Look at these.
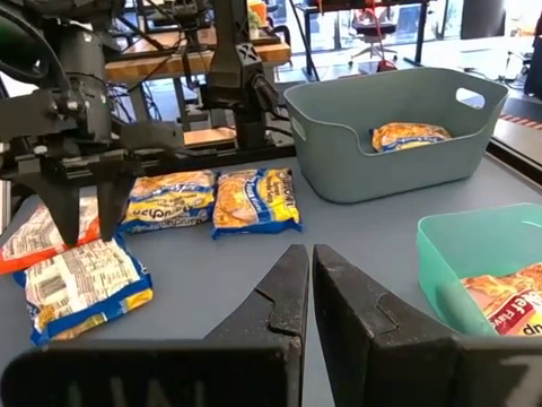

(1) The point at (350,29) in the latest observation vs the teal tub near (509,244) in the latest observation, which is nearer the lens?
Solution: The teal tub near (509,244) in the latest observation is the nearer one.
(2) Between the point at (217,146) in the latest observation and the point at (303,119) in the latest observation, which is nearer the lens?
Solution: Closer: the point at (303,119) in the latest observation
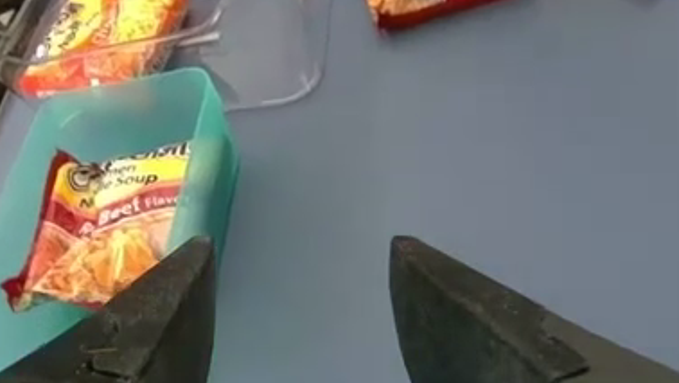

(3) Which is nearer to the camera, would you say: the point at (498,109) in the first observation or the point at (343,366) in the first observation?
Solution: The point at (343,366) in the first observation is nearer the lens.
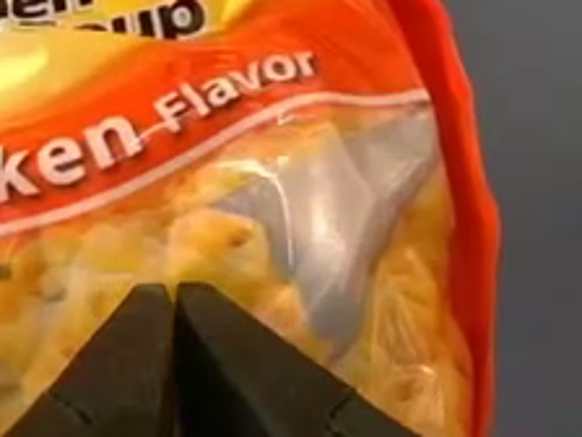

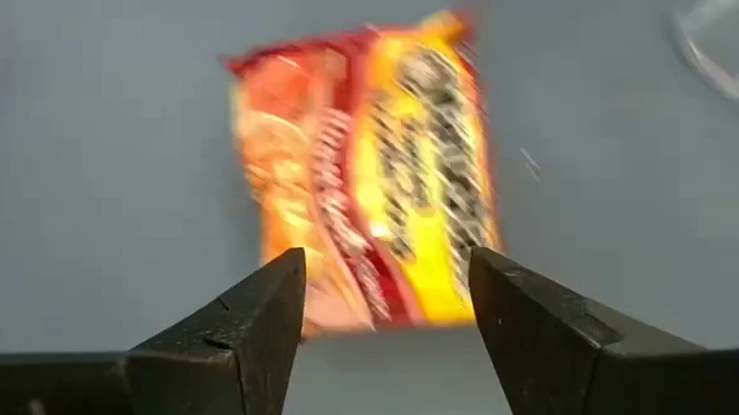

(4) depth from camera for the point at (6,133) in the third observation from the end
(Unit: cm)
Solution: 45 centimetres, roughly.
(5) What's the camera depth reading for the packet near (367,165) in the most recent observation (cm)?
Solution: It's 15 centimetres away.
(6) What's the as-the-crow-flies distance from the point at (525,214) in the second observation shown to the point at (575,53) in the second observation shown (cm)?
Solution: Somewhere around 11 centimetres.
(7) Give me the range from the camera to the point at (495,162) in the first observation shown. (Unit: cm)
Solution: It's 54 centimetres away.
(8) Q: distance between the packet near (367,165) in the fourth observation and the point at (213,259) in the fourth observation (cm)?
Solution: ~11 centimetres
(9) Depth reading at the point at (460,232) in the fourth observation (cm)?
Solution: The camera is 14 centimetres from the point at (460,232) in the fourth observation.
